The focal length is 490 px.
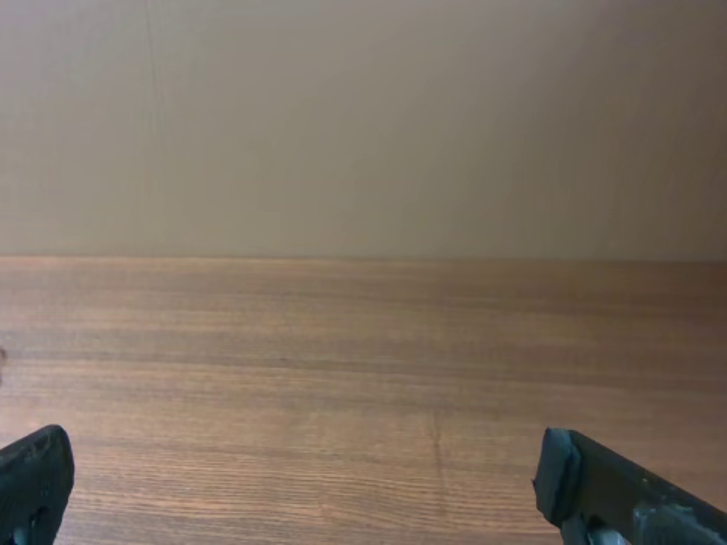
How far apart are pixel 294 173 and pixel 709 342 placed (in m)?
0.455

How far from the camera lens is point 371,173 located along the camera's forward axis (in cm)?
59.2

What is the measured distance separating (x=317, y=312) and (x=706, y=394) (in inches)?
13.34

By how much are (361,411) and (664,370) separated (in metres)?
0.266

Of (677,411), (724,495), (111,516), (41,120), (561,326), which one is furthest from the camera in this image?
(41,120)

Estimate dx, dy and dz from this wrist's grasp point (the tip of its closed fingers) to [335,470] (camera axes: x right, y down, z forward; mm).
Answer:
(-9, 97, 232)

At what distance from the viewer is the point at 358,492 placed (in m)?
0.311

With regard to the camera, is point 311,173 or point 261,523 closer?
point 261,523

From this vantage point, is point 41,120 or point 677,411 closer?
point 677,411

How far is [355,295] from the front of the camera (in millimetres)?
546

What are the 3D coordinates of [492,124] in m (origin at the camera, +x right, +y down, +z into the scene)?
(0.144, -0.167, 0.573)

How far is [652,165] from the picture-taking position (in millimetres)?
602

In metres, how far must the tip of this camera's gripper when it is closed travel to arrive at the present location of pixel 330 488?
0.241

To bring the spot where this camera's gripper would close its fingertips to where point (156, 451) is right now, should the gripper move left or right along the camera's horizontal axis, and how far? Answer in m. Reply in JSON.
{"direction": "left", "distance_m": 0.134}

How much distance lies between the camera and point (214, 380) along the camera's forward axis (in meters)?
0.403

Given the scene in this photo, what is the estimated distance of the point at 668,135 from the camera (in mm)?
588

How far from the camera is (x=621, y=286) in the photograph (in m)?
0.587

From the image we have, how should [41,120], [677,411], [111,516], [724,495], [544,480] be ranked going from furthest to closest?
[41,120], [677,411], [724,495], [111,516], [544,480]

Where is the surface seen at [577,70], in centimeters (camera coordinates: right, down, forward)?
(22.8, -21.8, 55.1)

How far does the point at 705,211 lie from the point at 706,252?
0.190 ft

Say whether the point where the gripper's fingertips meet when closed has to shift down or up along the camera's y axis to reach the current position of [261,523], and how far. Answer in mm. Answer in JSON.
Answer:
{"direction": "down", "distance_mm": 114}

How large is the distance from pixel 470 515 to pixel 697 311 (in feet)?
1.259

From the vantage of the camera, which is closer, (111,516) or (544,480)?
(544,480)

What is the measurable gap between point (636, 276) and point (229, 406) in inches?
19.61

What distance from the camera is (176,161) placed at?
575mm

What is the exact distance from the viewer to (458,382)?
1.369 feet

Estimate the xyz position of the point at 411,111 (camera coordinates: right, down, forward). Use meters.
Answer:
(0.052, -0.182, 0.561)
